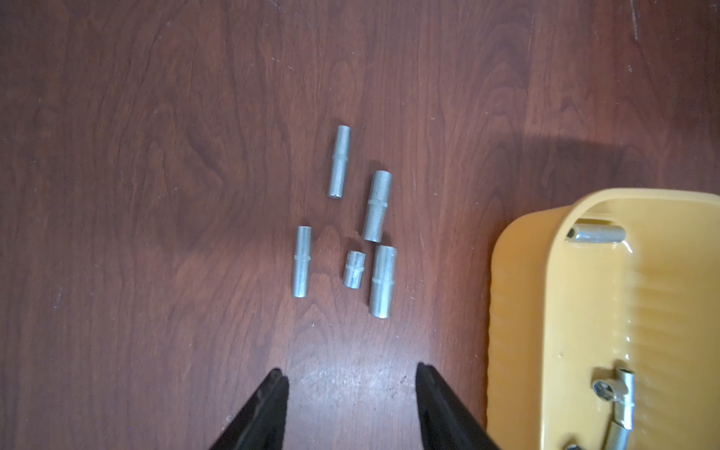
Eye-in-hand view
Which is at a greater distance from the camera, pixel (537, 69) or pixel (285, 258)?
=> pixel (537, 69)
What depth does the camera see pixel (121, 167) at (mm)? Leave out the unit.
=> 165
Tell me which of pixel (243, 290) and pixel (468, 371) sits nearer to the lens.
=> pixel (243, 290)
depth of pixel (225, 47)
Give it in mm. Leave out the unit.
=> 175
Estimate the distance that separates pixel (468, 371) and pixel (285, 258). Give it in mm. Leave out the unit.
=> 171
